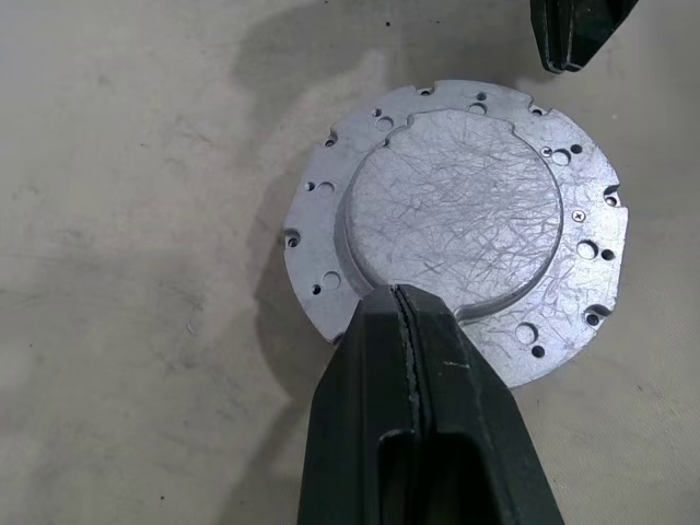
Tell me how far into the scene the spot at <173, 272> sits, measured from the camera. In inches, please. Number only. 6.1
Give the depth of the spot at <683, 317> relative to the camera. In inches, please. Number only. 5.3
distance camera the spot at <62, 456>
In inches, please. Number only. 5.4
Are the camera and the spot at <314, 54> separated by more than 4 in? Yes.
